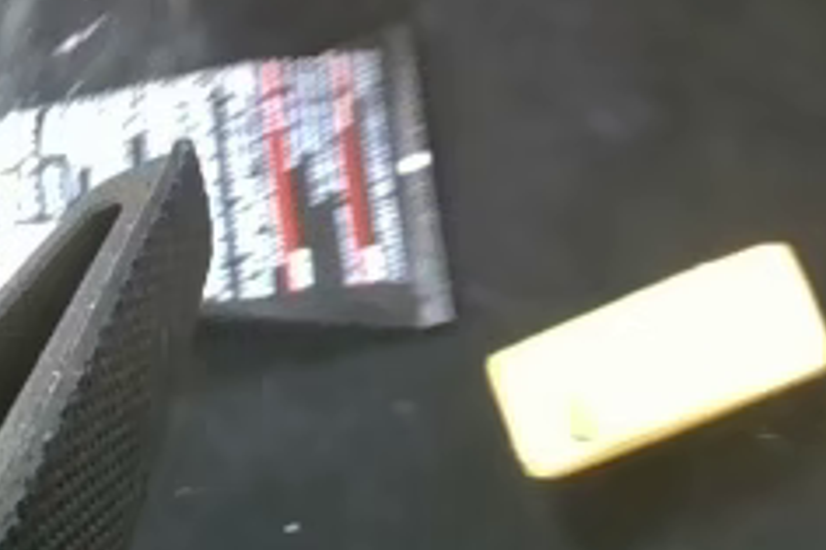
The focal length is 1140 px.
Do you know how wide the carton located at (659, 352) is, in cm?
approximately 3 cm
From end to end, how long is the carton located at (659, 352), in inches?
approximately 3 in
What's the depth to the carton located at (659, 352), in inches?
approximately 9 in
